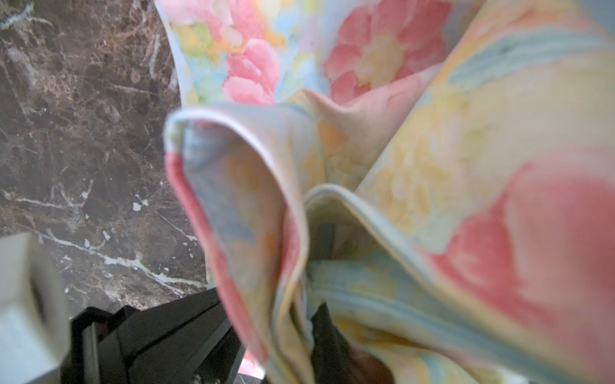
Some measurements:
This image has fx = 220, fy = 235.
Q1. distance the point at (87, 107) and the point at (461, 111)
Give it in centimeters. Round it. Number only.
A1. 24

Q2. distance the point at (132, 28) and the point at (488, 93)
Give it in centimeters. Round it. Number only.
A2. 19

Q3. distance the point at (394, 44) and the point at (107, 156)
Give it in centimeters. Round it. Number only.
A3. 22

